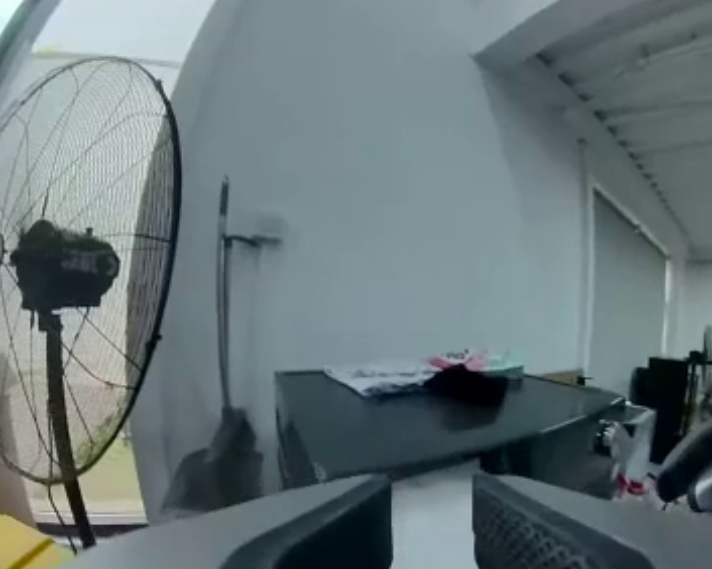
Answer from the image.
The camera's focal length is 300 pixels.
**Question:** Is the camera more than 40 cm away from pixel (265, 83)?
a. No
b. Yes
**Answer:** b. Yes

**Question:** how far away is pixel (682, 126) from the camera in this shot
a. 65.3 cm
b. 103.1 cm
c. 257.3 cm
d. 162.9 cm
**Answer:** d. 162.9 cm

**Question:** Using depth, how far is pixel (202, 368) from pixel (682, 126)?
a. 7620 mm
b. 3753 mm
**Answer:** b. 3753 mm

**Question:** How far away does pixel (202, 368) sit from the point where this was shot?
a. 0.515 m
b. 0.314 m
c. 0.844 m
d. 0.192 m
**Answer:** c. 0.844 m

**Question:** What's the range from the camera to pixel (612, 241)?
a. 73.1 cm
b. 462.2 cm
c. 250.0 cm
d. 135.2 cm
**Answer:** c. 250.0 cm

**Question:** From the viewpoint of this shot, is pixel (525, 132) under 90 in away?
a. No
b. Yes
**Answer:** b. Yes

